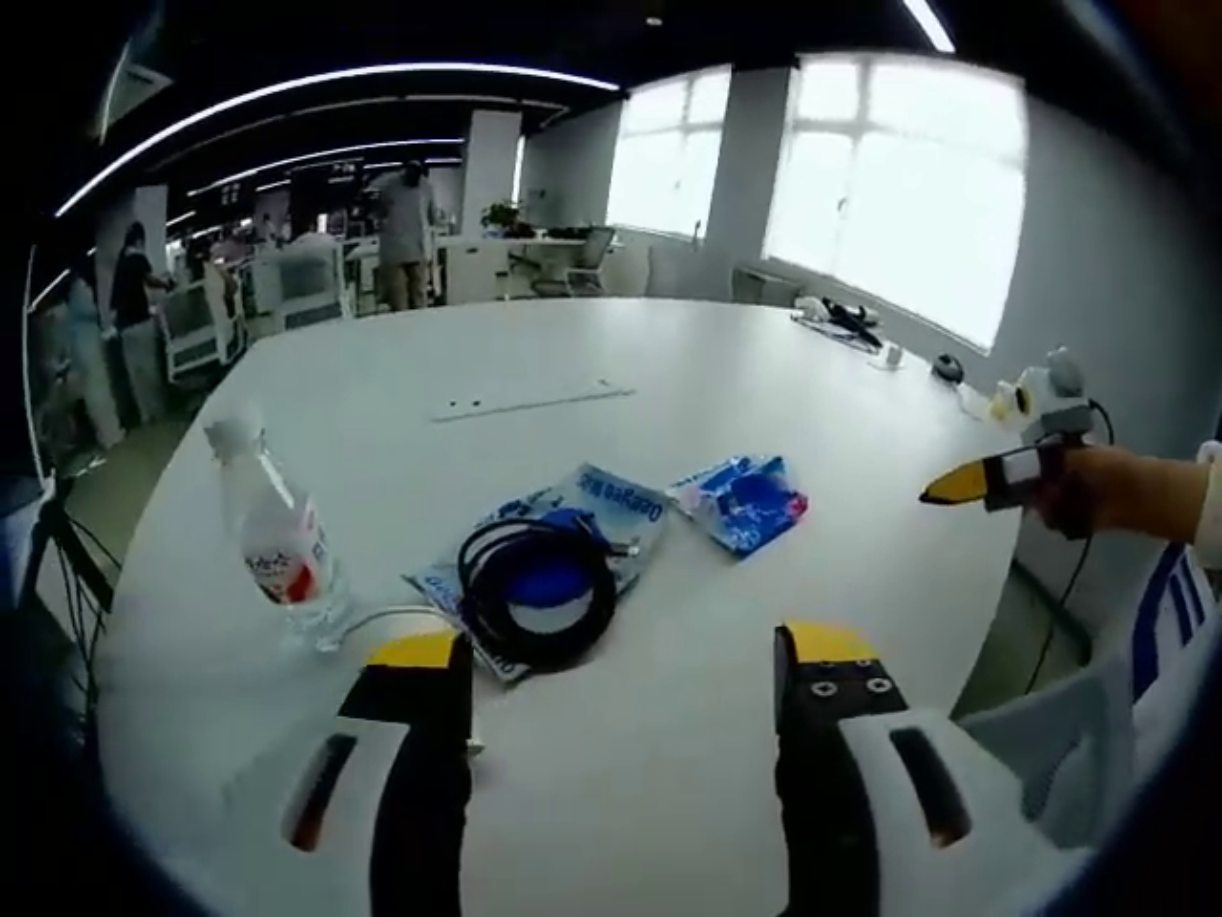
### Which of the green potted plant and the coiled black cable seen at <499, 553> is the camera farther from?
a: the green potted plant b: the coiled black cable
a

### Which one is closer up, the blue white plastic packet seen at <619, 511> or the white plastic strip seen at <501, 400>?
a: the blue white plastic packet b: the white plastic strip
a

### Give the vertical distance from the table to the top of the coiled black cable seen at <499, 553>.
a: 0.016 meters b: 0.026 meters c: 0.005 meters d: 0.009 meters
b

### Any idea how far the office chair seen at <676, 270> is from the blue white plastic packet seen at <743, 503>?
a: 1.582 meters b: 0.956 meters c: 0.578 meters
a

